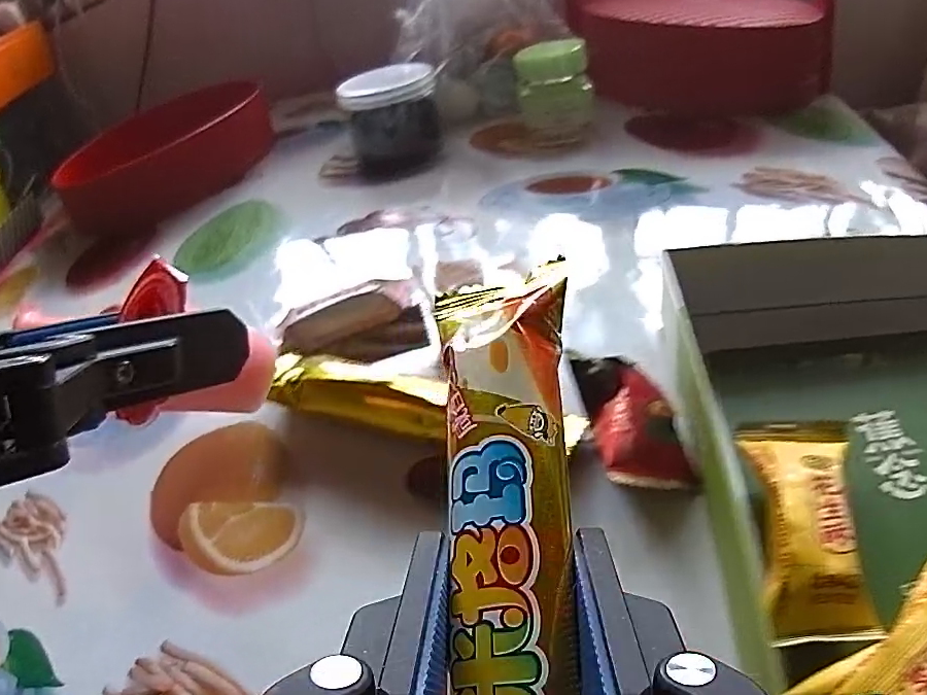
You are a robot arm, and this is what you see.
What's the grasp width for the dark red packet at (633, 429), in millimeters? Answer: 28 millimeters
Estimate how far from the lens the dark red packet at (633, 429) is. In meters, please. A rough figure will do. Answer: 0.20 meters
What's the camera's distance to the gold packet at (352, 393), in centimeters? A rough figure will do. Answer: 23 centimeters
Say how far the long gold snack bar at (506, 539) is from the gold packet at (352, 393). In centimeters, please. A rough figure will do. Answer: 13 centimeters
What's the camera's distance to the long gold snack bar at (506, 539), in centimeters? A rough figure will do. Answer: 11 centimeters
